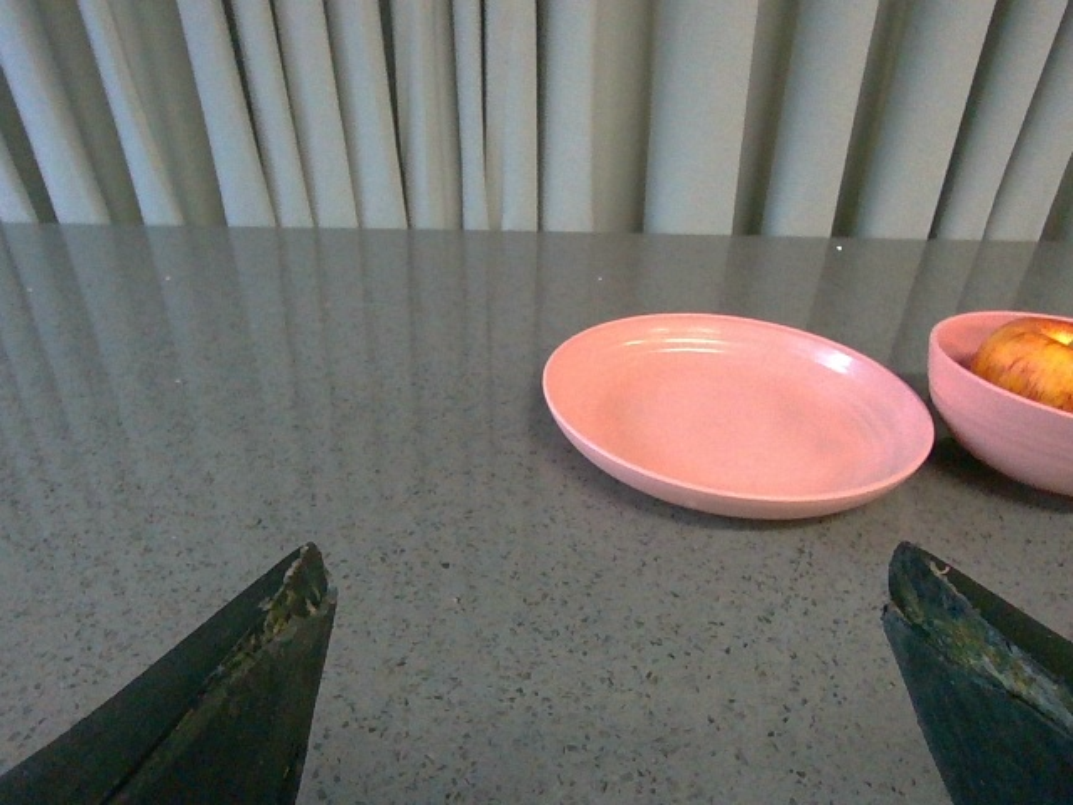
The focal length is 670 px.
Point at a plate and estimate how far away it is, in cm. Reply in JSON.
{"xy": [725, 415], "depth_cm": 36.7}
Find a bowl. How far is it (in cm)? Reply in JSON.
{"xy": [1023, 436], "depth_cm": 28.5}
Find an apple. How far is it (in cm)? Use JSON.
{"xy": [1026, 356], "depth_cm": 31.5}
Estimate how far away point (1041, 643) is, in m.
0.076
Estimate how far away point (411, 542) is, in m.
0.279
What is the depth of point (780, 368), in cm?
40.8
